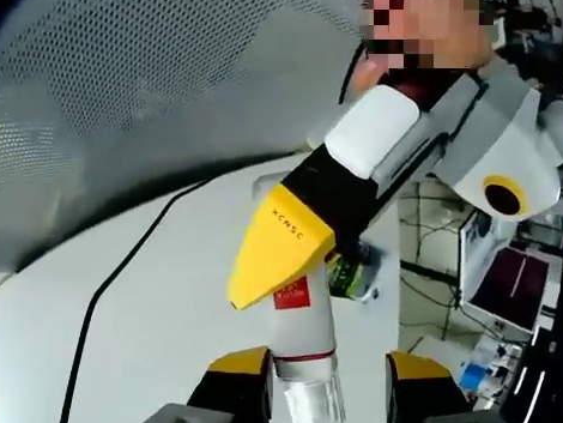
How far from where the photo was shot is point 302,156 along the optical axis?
0.352 m

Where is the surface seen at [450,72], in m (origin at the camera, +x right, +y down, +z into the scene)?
(0.063, -0.059, 0.073)

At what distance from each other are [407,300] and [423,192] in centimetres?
106.8

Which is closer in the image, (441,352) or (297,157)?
(297,157)

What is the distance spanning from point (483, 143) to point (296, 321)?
0.111 meters

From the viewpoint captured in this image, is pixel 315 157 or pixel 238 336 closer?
pixel 315 157

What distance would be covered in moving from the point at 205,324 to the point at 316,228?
0.290m

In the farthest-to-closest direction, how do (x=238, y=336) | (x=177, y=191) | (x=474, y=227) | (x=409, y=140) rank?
(x=474, y=227)
(x=238, y=336)
(x=177, y=191)
(x=409, y=140)

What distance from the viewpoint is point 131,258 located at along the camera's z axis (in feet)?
0.813

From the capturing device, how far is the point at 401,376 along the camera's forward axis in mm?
73

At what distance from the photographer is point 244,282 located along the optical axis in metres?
0.091

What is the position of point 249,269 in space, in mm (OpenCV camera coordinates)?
(-12, 21, 90)

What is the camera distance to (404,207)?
180.8cm

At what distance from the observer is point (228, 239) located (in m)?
0.312

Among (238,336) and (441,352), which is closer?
(238,336)

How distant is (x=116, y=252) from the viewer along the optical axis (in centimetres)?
23.8

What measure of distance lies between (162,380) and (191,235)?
21.4 cm

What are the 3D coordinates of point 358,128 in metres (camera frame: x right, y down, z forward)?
(0.024, -0.027, 0.075)

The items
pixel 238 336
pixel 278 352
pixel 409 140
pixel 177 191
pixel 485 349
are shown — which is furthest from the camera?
pixel 485 349

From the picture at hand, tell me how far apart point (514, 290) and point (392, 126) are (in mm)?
781

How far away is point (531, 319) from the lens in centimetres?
36.9

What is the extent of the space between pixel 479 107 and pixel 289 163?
0.279 metres

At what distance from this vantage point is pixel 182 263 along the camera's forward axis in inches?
11.14
